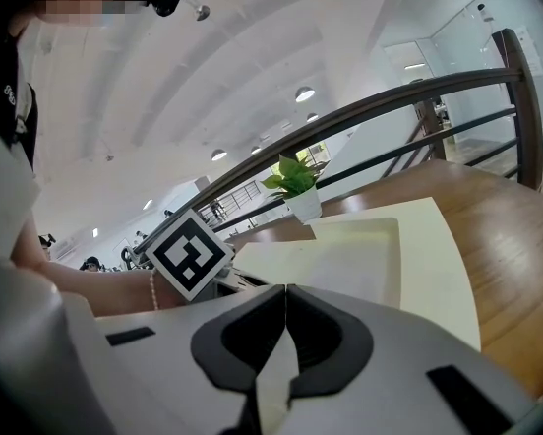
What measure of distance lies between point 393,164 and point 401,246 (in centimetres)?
218.6

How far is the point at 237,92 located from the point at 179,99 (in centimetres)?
154.0

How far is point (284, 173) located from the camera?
0.41m

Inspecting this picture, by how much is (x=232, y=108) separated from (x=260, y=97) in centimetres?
91.4

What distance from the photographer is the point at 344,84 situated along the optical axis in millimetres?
2862

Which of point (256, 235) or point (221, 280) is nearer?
point (221, 280)

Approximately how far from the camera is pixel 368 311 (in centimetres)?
6.1

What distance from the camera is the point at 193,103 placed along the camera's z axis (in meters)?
3.09

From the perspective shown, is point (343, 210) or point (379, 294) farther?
point (343, 210)

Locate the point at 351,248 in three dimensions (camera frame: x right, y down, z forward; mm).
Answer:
(145, 58, 246)

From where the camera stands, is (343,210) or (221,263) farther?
(343,210)

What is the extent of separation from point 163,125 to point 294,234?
485.6cm

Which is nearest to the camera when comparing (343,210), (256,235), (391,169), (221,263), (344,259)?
(221,263)

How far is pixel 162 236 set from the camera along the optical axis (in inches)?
5.18

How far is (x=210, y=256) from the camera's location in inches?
5.46

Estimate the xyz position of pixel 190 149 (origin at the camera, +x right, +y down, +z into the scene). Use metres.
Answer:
(-2.963, -2.427, 4.789)

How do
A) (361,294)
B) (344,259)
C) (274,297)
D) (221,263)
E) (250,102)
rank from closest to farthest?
1. (274,297)
2. (221,263)
3. (361,294)
4. (344,259)
5. (250,102)

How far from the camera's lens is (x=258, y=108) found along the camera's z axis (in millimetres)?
4336

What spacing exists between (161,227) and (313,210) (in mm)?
1148

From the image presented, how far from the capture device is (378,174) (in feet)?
5.47

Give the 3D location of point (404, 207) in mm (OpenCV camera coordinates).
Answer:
(197, -14, 172)

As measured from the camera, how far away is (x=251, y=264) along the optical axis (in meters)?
0.40

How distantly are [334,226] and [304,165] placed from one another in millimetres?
189
